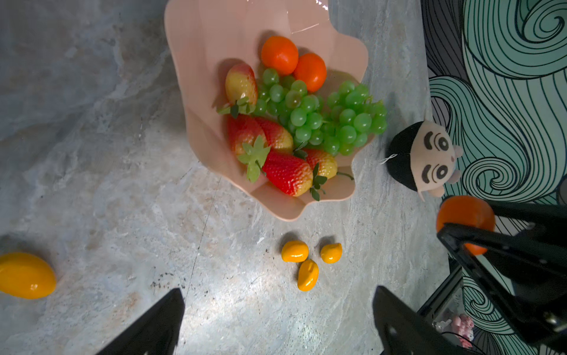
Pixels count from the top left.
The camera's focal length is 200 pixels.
(1) How far does the hand need to go straight ahead to be even with the plush doll @ (422, 154)? (Unit: m) Leave out the unit.
Solution: 0.254
(2) Find the distance between the fruit bowl @ (217, 32) and the camera. (Unit: m) Leave out the unit.
Solution: 0.195
(3) What's the planar correction from the current tool axis to the fruit bowl @ (217, 32)? (Unit: m)
Solution: left: 0.061, up: 0.122
(4) Sideways adjustment for the plush doll @ (422, 154)? (Unit: m)
Solution: right: 0.241
